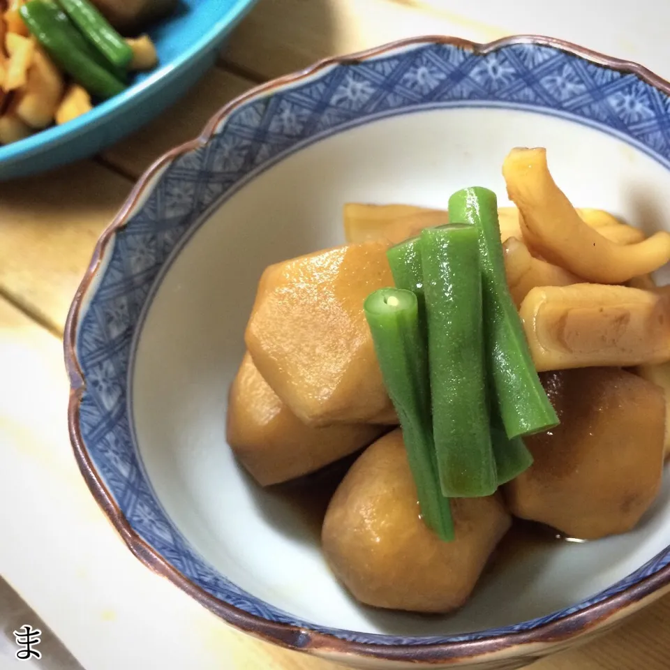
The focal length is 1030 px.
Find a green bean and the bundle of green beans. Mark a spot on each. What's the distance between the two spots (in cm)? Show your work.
Green bean: at (458, 360), depth ≈ 15.1 cm
Bundle of green beans: at (458, 360), depth ≈ 15.1 cm
Offset across the image ≈ 0.0 cm
Depth offset = 15.1 - 15.1 = 0.0 cm
Total distance = √(offset across the image² + depth offset²) = √(0.0² + 0.0²) = 0.0 cm
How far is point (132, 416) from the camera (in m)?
0.17
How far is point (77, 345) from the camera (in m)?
0.17
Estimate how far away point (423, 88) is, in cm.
19.6
